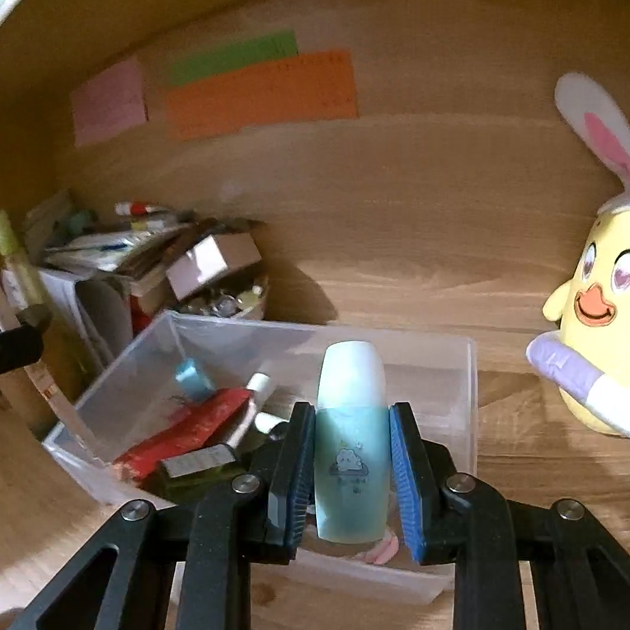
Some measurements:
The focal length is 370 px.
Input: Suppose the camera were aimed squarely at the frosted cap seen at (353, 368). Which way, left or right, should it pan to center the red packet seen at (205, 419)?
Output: left
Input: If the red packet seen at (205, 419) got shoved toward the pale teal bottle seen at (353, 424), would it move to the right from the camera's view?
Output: yes
